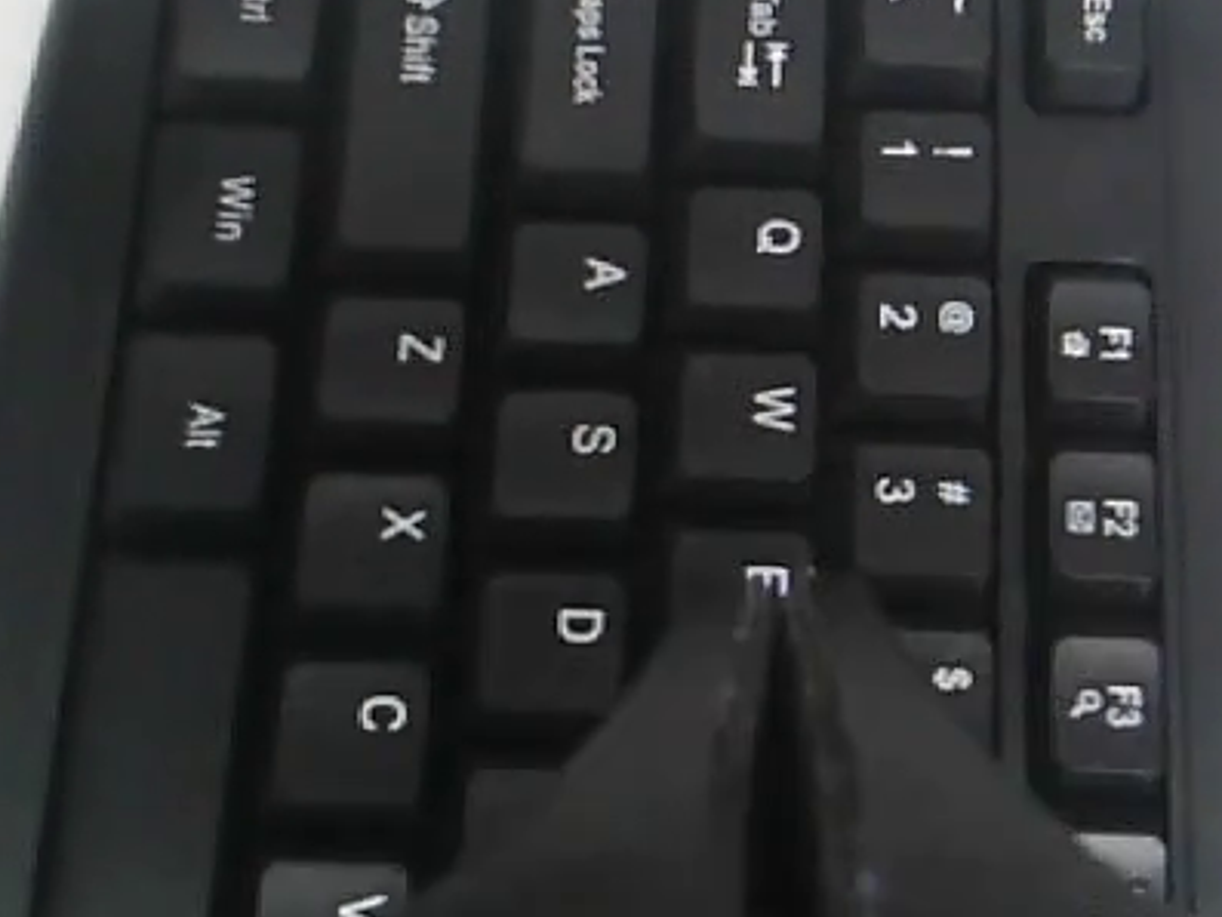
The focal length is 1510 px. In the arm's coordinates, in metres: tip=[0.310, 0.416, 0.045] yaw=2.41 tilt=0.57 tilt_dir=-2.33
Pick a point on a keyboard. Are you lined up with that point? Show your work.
Keyboard: pixel (589, 275)
Going straight down, the gripper lands at: (747, 740)
Offset right in the picture ≈ -0.019 m
Offset up in the picture ≈ 0.048 m
Picture right, in the arm's axes = (cos(yaw), sin(yaw)) = (cos(2.41), sin(2.41)) = (-0.744, 0.668)
Picture up, in the arm's axes = (-sin(yaw), cos(yaw)) = (-0.668, -0.744)
Move = offset right × picture right + offset up × picture up = -0.019 × (-0.744, 0.668) + 0.048 × (-0.668, -0.744) = (-0.018, -0.048) m
Goal = tip + move = (0.310, 0.416) + (-0.018, -0.048) = (0.292, 0.368) m
Length of the move = √((-0.018)² + (-0.048)²) = 0.051 m
Lined up (within 0.02 m)? 0.051 ≥ 0.02, so no
